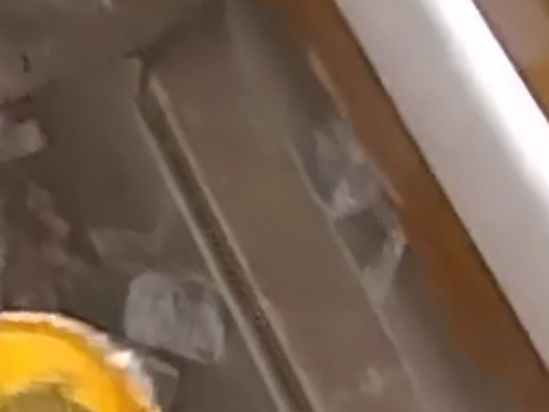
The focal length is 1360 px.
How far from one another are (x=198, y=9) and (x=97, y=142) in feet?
0.560

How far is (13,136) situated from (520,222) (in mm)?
1072

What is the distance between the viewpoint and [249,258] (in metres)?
1.330

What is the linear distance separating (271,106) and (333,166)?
89 millimetres

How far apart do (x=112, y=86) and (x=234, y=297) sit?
25.1 centimetres

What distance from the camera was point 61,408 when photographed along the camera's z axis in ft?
1.416

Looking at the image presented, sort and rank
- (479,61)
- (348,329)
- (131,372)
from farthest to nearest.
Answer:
1. (348,329)
2. (479,61)
3. (131,372)

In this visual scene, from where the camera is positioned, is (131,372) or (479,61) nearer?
(131,372)

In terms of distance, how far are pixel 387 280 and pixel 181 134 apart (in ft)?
0.822

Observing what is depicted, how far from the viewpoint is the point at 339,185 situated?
1.355m

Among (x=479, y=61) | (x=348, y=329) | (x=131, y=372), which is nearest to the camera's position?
(x=131, y=372)

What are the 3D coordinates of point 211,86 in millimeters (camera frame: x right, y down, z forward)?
(-64, -121, 1386)

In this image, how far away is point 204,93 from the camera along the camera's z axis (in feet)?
4.542

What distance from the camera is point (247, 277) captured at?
4.349 ft

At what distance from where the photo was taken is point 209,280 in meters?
1.353

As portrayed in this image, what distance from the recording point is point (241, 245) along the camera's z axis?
1.339m

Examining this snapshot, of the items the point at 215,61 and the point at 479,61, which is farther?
the point at 215,61

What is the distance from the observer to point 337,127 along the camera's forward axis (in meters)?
1.353

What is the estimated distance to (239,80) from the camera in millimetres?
1381

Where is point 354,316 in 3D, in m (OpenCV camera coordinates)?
(0.075, 0.103, 1.274)

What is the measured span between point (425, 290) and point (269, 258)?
0.155 metres

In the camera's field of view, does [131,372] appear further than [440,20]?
No

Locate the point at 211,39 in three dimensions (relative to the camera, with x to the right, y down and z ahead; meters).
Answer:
(-0.064, -0.169, 1.390)
